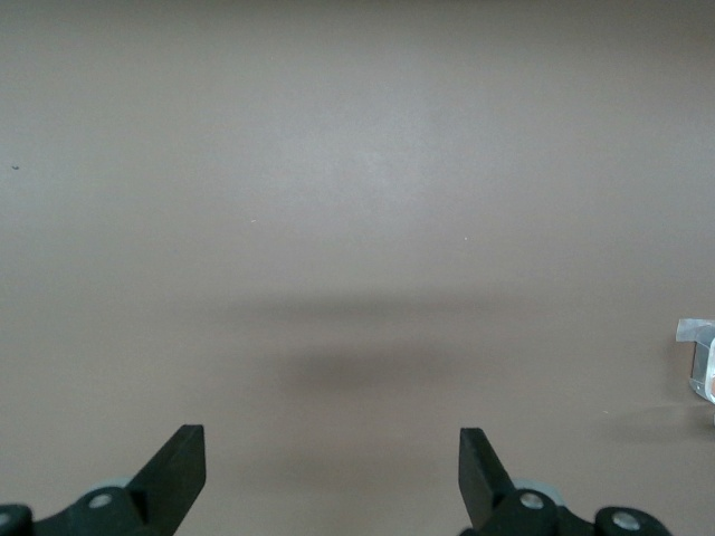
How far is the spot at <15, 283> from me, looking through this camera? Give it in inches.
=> approx. 22.6 inches
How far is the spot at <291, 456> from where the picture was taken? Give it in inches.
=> approx. 23.7 inches
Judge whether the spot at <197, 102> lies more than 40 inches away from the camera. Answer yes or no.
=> no
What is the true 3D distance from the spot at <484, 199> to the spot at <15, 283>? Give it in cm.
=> approx. 62.9 centimetres
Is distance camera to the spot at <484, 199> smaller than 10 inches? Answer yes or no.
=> no
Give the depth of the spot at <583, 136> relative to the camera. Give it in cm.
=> approx. 54.1 centimetres
